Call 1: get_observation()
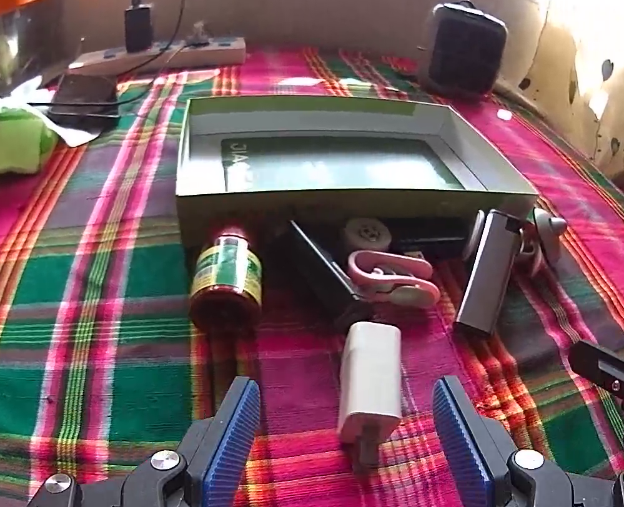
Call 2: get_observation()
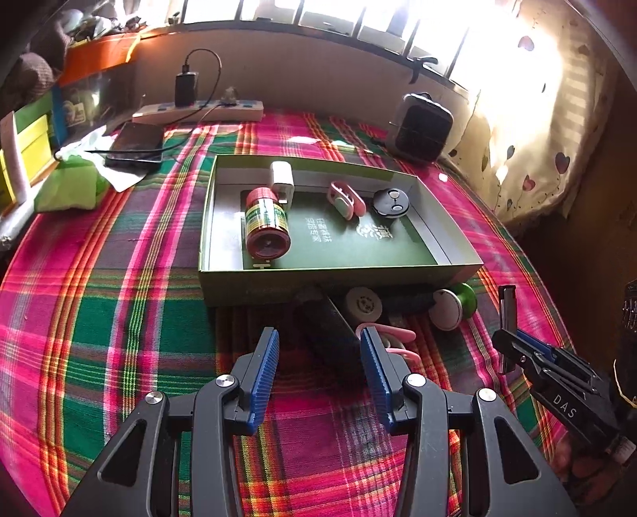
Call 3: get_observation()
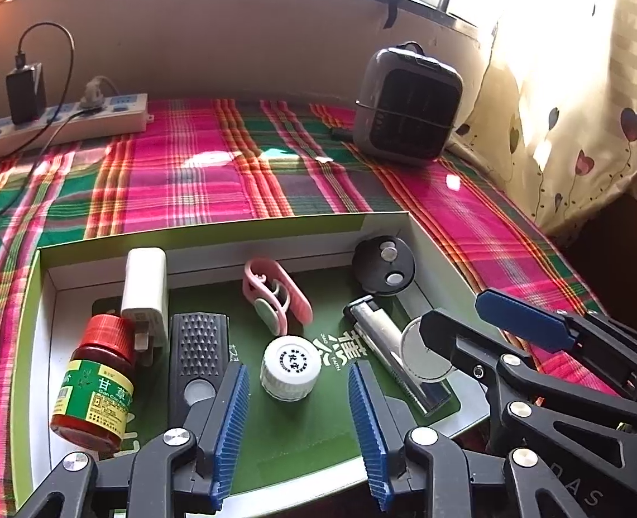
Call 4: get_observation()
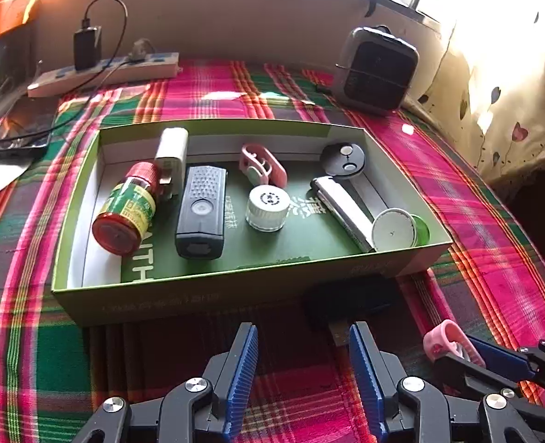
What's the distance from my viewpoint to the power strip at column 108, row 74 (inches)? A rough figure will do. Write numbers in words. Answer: thirteen inches
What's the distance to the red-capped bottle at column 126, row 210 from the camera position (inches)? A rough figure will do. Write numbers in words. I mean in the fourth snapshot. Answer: six inches
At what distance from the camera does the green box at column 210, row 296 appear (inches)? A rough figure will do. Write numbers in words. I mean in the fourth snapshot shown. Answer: five inches
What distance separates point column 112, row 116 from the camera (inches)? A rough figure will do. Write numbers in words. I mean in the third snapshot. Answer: twelve inches
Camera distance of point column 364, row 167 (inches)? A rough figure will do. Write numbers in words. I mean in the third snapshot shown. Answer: fourteen inches
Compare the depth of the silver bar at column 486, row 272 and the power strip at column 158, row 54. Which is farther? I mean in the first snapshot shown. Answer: the power strip
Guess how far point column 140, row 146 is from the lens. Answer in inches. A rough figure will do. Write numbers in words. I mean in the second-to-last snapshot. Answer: twelve inches
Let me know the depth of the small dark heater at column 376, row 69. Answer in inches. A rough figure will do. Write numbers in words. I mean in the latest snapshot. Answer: fourteen inches
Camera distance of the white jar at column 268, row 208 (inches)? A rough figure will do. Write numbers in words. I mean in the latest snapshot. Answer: seven inches
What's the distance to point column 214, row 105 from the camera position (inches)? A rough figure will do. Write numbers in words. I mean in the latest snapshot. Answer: twelve inches
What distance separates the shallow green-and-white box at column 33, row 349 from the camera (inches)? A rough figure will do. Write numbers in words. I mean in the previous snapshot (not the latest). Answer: five inches
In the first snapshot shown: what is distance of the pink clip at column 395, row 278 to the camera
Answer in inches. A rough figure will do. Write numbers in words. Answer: seven inches
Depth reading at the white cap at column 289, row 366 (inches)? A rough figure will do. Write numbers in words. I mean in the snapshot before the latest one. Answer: six inches
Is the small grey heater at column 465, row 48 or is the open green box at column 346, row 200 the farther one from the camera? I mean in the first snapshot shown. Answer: the small grey heater
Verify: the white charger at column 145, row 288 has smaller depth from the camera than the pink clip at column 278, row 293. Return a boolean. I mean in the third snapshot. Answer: true
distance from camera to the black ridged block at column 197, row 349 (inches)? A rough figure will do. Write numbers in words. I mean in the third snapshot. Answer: five inches
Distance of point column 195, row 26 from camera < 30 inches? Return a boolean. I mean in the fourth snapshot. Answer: true
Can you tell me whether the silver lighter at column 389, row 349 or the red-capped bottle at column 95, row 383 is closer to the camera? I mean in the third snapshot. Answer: the red-capped bottle
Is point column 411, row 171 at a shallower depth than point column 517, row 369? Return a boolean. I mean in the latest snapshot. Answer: false
